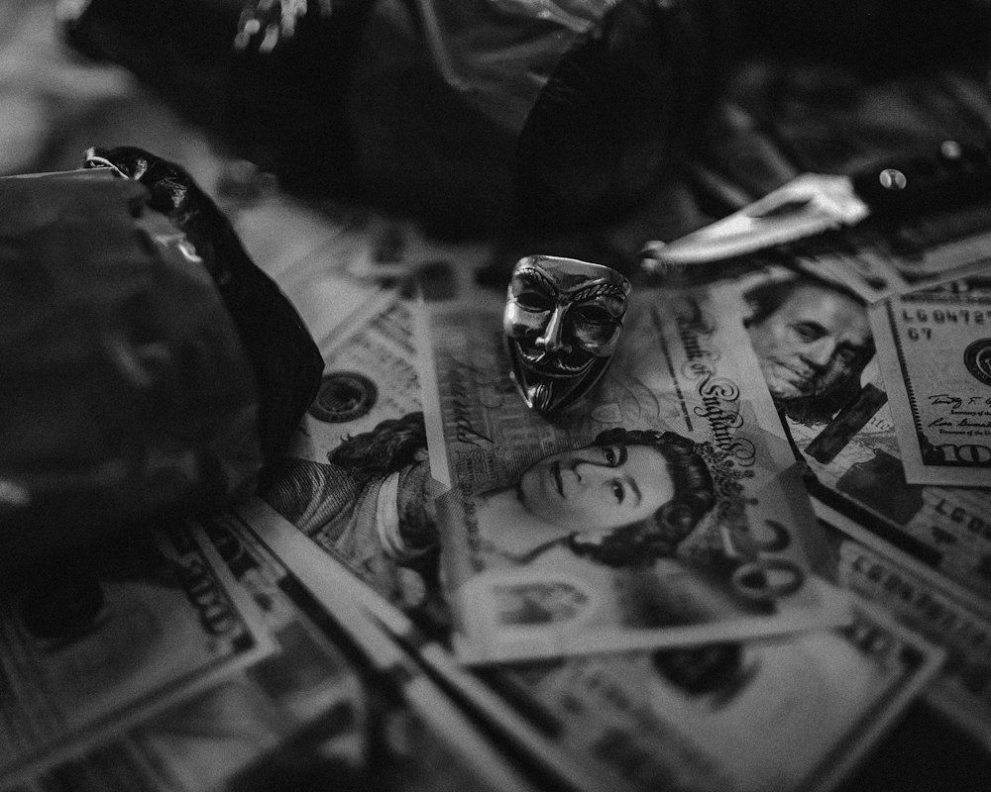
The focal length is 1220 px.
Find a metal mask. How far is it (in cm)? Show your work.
Location: (562, 327)
Endpoints: (542, 412), (576, 259)
Span in the image = √((576 − 542)² + (412 − 259)²) = 157 px
True span ≈ 3.1 cm
Depth = focal length × true span ÷ span in the image = 1220 × 3.1 ÷ 157 = 24.1 cm
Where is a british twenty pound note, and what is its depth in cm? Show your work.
Location: (617, 493)
Endpoints: (430, 443), (823, 546)
Span in the image = √((823 − 430)² + (546 − 443)²) = 406 px
True span ≈ 7.9 cm
Depth = focal length × true span ÷ span in the image = 1220 × 7.9 ÷ 406 = 23.7 cm
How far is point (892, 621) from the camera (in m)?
0.219
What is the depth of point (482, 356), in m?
0.266
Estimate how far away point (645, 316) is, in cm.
27.1
